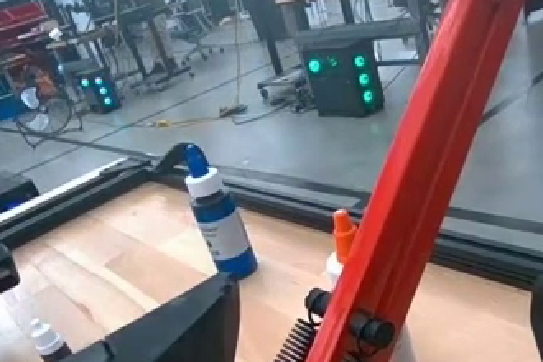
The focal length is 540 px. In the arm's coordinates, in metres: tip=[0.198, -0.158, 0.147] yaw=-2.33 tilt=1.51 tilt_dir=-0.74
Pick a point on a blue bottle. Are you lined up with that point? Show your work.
Blue bottle: pixel (213, 203)
Spot straight below the gripper: below the picture
Gap right in the picture ≈ -0.138 m
Gap up in the picture ≈ 0.304 m
Picture right, in the arm's axes = (cos(yaw), sin(yaw)) = (cos(-2.33), sin(-2.33)) = (-0.688, -0.725)
Picture up, in the arm's axes = (-sin(yaw), cos(yaw)) = (0.725, -0.688)
Move = gap right · picture right + gap up · picture up = -0.138 · (-0.688, -0.725) + 0.304 · (0.725, -0.688) = (0.315, -0.109) m
Goal = tip + move = (0.198, -0.158) + (0.315, -0.109) = (0.513, -0.267) m
Length of the move = √(0.315² + (-0.109)²) = 0.333 m
Lined up (within 0.02 m)? 0.333 ≥ 0.02, so no
